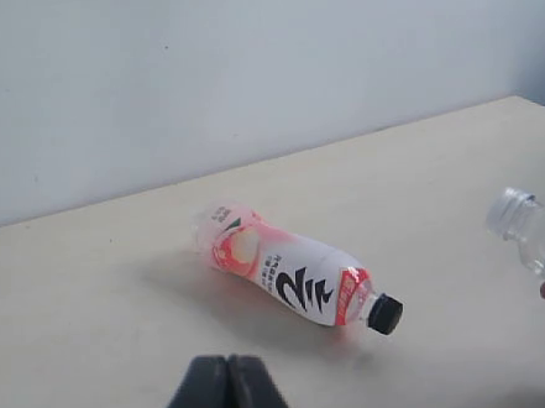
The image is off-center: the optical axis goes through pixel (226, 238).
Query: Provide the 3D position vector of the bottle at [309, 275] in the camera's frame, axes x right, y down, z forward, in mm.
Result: (70, 31, 507)
